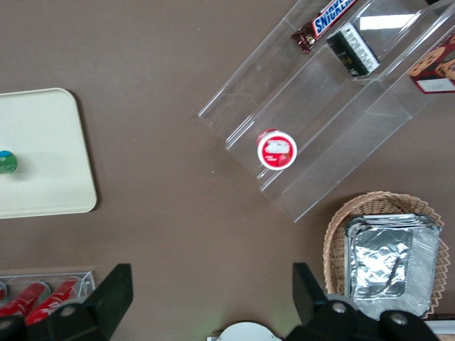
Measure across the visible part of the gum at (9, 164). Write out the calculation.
Actual size ≈ 4.8 cm
Edges: (9, 151), (9, 173)
Size in the image = 173 - 151 = 22 px
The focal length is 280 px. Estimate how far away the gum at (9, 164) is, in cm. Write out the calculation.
Distance = focal length · actual size / size in the image = 280 · 4.8 / 22 = 61.1 cm
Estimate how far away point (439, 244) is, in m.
0.508
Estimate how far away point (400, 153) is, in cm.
54.8
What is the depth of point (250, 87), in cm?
53.3
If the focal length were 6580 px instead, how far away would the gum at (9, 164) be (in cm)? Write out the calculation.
Distance = focal length · actual size / size in the image = 6580 · 4.8 / 22 = 1435.6 cm
